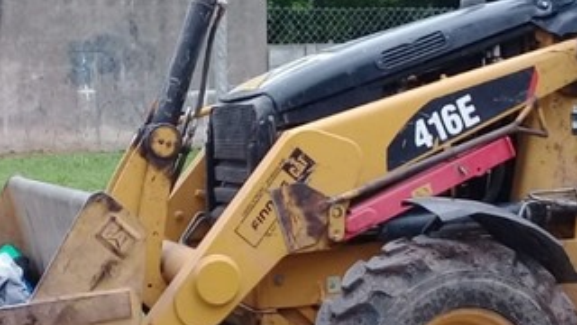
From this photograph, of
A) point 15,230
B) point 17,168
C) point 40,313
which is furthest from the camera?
point 17,168

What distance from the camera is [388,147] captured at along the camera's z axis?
4.89m

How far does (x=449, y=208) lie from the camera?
463 cm

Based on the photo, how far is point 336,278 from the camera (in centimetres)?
505

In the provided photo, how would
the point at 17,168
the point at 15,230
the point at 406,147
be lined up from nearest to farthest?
the point at 406,147, the point at 15,230, the point at 17,168

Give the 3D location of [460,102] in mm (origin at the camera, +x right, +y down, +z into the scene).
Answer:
(681, -239, 5021)

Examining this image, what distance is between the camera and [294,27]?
1955 cm

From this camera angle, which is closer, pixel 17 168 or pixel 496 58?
pixel 496 58

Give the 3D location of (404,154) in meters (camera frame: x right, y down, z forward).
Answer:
(0.45, -0.03, 4.92)

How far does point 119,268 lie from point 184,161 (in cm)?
104

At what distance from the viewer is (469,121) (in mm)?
5032

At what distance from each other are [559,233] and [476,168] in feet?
1.43

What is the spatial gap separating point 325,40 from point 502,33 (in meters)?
13.2

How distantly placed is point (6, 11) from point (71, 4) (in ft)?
2.95

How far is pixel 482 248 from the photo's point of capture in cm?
464

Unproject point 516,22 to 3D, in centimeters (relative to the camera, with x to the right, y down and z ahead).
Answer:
(94, -58, 526)

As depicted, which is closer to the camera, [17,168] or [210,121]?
[210,121]

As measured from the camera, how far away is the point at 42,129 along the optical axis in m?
17.4

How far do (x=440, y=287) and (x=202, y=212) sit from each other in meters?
1.43

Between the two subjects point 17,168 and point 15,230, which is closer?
point 15,230

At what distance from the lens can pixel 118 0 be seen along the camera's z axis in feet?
58.2

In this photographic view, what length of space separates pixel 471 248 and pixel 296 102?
0.94 m

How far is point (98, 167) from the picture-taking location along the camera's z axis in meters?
14.8
